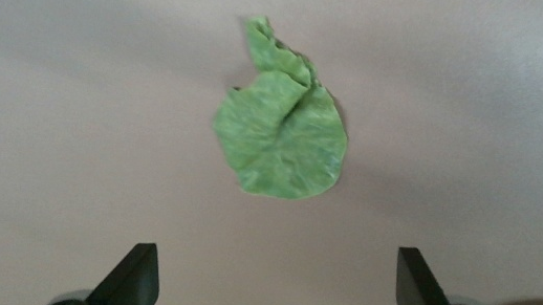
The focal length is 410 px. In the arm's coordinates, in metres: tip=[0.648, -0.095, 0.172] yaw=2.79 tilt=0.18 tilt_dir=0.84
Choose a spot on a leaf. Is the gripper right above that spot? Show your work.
Leaf: at (279, 125)
Where the gripper would land: (304, 138)
Gap right in the image ≈ -0.020 m
Gap up in the image ≈ 0.013 m
Image right, in the arm's axes = (cos(yaw), sin(yaw)) = (cos(2.79), sin(2.79)) = (-0.939, 0.344)
Image up, in the arm's axes = (-sin(yaw), cos(yaw)) = (-0.344, -0.939)
Move = gap right × image right + gap up × image up = -0.020 × (-0.939, 0.344) + 0.013 × (-0.344, -0.939) = (0.014, -0.019) m
New position = tip + move = (0.648, -0.095) + (0.014, -0.019) = (0.662, -0.114) m
Distance to move = √(0.014² + (-0.019)²) = 0.024 m
Lined up (within 0.02 m)? 0.024 ≥ 0.02, so no
